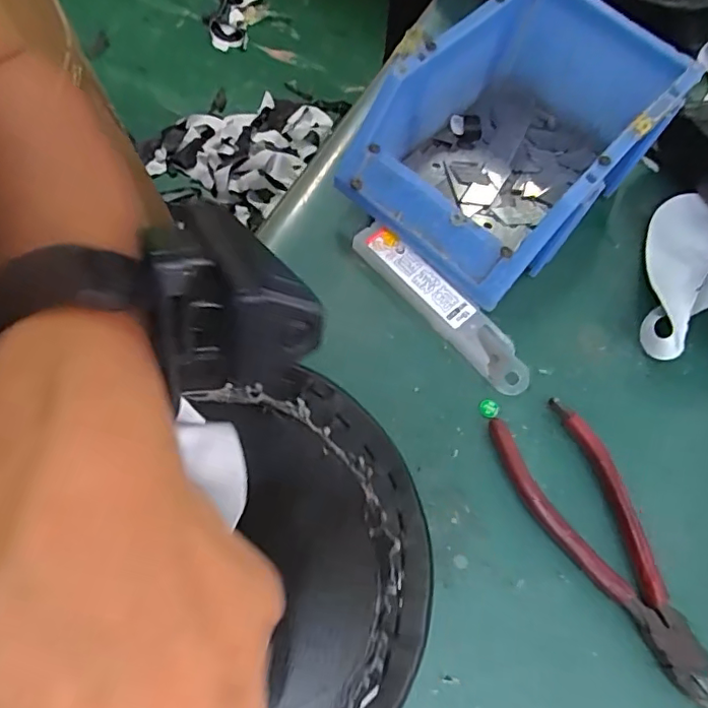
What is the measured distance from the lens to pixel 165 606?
0.132 m

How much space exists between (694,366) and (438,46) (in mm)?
234

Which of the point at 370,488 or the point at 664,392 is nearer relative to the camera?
the point at 370,488

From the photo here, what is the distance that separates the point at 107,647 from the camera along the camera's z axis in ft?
0.402

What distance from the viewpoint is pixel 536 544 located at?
0.930ft

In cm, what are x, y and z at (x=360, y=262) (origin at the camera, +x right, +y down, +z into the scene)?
(0.4, -5.4, 34.4)

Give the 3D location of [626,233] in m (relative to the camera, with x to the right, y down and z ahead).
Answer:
(0.175, -0.078, 0.372)

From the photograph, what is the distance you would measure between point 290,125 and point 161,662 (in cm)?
130.3

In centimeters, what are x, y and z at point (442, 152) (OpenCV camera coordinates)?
(5.8, -13.2, 38.0)

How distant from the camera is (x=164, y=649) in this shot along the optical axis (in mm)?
129

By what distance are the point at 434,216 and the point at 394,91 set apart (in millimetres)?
71

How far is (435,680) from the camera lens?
25.4cm

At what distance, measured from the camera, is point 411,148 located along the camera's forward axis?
37.4 cm

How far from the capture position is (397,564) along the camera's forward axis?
0.224 meters

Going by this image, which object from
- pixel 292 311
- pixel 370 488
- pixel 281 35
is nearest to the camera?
pixel 292 311

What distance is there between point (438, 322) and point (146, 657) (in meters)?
0.236

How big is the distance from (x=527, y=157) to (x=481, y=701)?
318 mm

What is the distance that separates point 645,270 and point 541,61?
0.507 feet

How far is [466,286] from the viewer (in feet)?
1.044

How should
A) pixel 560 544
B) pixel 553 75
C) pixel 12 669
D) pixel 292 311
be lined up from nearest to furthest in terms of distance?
pixel 12 669, pixel 292 311, pixel 560 544, pixel 553 75

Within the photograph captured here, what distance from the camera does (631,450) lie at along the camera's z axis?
31.0 centimetres

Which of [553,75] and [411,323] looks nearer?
[411,323]

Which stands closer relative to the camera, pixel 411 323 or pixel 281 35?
pixel 411 323
